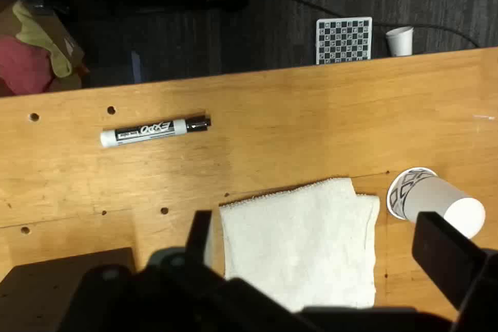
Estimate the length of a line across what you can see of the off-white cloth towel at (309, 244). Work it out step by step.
Physical span ≈ 20.2 cm
Edge pixels: (224, 249), (373, 241)
Span in pixels = √((373 − 224)² + (249 − 241)²) = 149 px
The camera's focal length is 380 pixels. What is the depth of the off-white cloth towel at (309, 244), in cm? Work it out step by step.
Depth = focal length × physical span ÷ span in pixels = 380 × 20.2 ÷ 149 = 51.5 cm
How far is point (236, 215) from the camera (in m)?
0.47
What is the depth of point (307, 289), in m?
0.52
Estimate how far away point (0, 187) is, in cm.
41.8
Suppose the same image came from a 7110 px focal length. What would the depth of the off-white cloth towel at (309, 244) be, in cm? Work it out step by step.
Depth = focal length × physical span ÷ span in pixels = 7110 × 20.2 ÷ 149 = 963.9 cm
